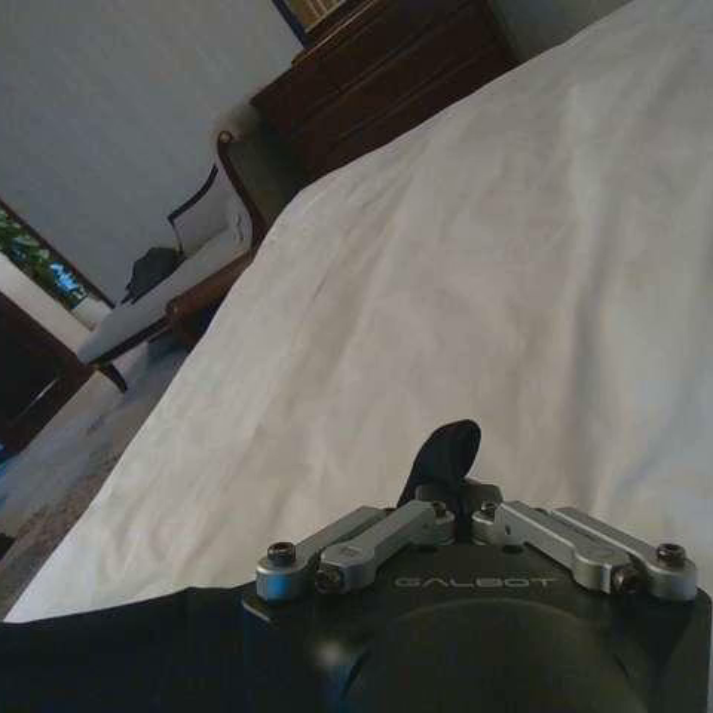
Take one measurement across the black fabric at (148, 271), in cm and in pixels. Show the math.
Real size ≈ 40.0 cm
Edges: (126, 291), (173, 250)
Size in pixels = √((173 − 126)² + (291 − 250)²) = 62 px
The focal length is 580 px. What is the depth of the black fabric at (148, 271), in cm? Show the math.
Distance from the camera = focal length × real size / size in pixels = 580 × 40.0 / 62 = 374.2 cm
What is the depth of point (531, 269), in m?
0.536
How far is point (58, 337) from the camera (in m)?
4.669
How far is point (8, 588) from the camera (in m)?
2.494
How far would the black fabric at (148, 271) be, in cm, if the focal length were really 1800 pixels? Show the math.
Distance from the camera = focal length × real size / size in pixels = 1800 × 40.0 / 62 = 1161.3 cm
